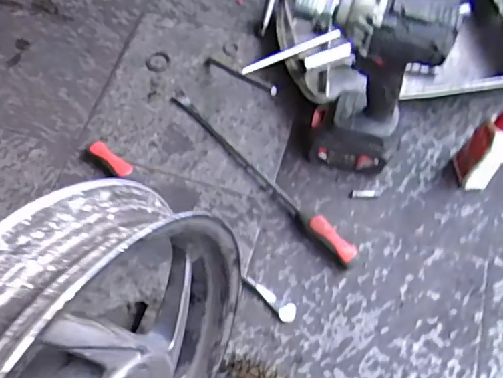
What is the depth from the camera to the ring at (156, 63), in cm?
83.5
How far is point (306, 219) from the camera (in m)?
0.72
